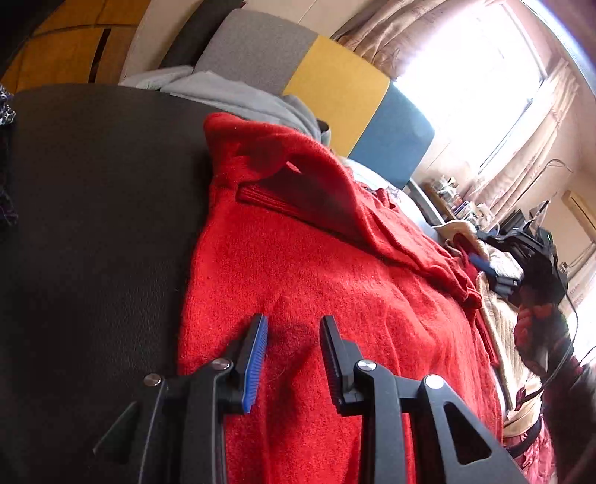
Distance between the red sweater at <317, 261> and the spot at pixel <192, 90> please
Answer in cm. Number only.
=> 65.3
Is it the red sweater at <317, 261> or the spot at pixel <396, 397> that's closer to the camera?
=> spot at pixel <396, 397>
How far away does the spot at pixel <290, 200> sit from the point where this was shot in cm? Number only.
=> 19.0
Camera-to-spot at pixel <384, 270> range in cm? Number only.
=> 22.0
